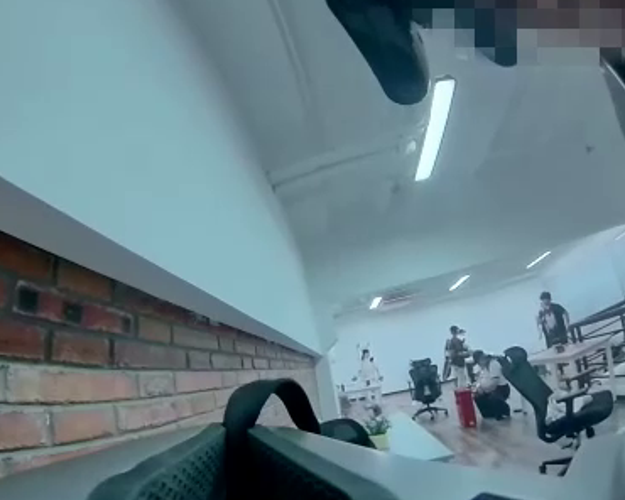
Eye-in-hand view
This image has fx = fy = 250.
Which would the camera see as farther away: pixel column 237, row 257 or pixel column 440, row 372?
pixel column 440, row 372

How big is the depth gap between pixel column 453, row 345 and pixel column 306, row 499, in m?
4.46 m

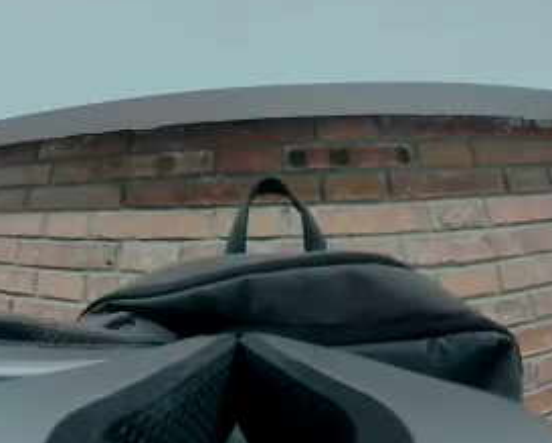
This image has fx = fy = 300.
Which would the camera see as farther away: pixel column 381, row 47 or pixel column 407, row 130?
pixel column 407, row 130

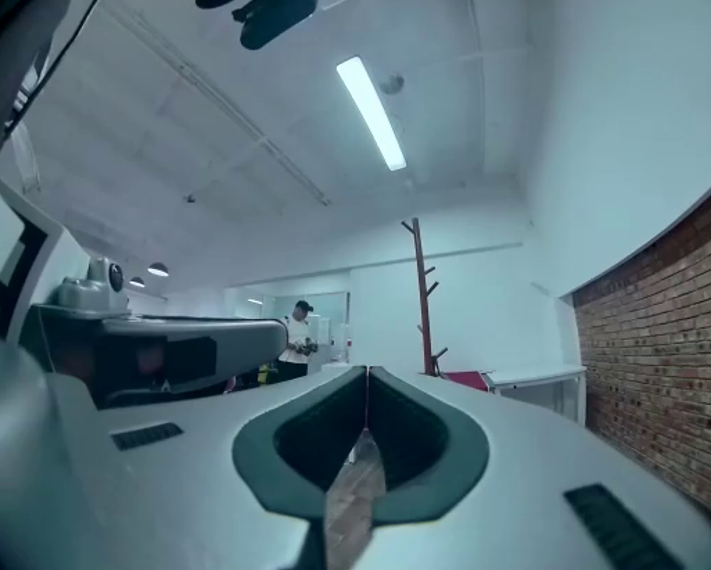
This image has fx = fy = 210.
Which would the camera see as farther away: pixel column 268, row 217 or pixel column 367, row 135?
pixel column 268, row 217

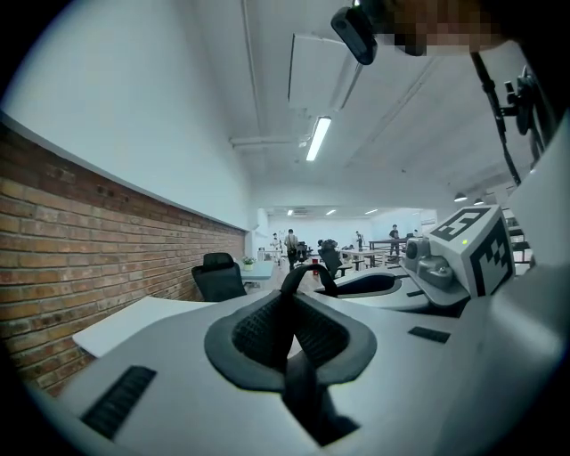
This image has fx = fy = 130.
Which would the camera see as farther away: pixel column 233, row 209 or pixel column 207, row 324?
pixel column 233, row 209

